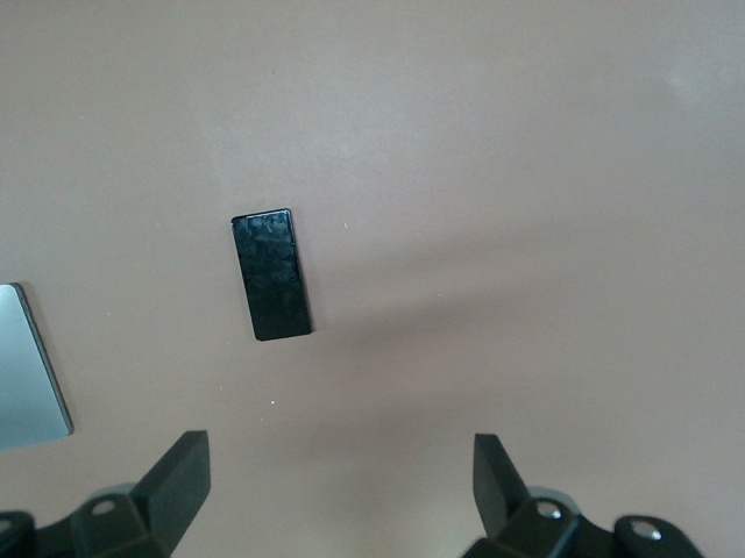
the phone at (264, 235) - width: 7.2 cm
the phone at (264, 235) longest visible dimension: 15.6 cm
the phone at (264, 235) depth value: 54.3 cm
